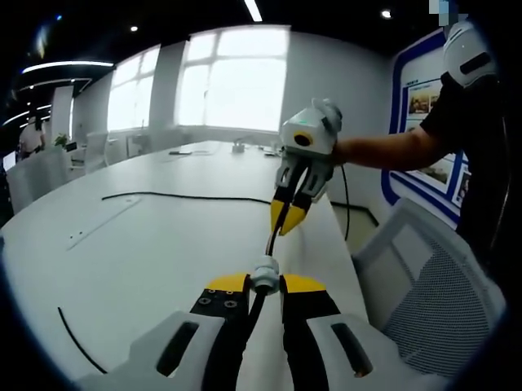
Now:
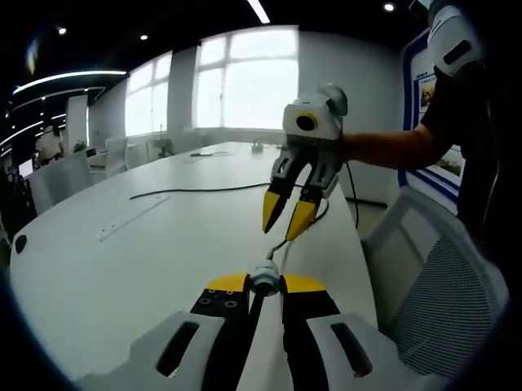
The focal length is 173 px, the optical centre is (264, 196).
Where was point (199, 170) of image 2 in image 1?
[178, 169]
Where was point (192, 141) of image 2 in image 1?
[173, 138]
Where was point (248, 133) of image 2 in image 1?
[230, 132]
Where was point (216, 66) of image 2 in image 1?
[203, 62]
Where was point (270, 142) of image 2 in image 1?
[252, 143]
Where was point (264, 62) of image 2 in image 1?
[252, 60]
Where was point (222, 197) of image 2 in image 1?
[197, 202]
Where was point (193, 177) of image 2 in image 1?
[171, 176]
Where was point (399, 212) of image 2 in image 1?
[395, 226]
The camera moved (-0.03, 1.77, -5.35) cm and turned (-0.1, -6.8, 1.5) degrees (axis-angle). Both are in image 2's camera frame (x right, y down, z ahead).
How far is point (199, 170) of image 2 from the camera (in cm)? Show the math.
In image 1: (178, 169)
Lens distortion: too large to triangulate
Depth ≈ 81.4 cm
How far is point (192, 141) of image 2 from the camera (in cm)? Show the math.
In image 1: (173, 138)
Lens distortion: too large to triangulate
Depth ≈ 275.5 cm
